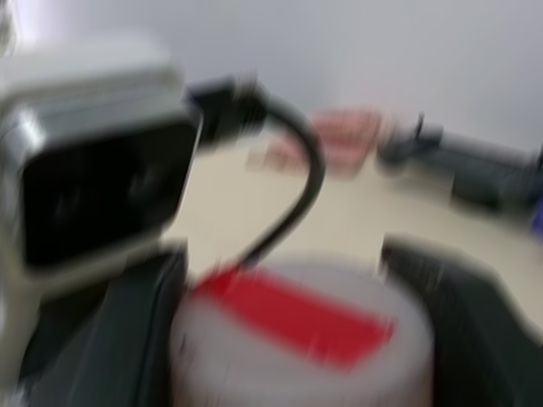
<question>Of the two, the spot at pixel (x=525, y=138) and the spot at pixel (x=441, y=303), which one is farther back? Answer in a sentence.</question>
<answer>It would be the spot at pixel (x=525, y=138).</answer>
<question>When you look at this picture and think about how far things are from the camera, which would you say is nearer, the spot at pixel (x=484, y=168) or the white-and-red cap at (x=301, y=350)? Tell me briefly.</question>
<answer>the white-and-red cap at (x=301, y=350)</answer>
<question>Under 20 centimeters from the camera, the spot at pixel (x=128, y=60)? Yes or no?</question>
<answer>yes</answer>
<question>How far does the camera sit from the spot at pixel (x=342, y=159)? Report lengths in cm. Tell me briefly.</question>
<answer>Roughly 80.2 centimeters from the viewpoint.</answer>
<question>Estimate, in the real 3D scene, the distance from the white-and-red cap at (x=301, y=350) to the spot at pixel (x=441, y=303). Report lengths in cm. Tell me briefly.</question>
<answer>Just about 2.1 centimeters.</answer>
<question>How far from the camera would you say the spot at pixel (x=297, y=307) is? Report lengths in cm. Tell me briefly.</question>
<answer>Around 8.1 centimeters.</answer>
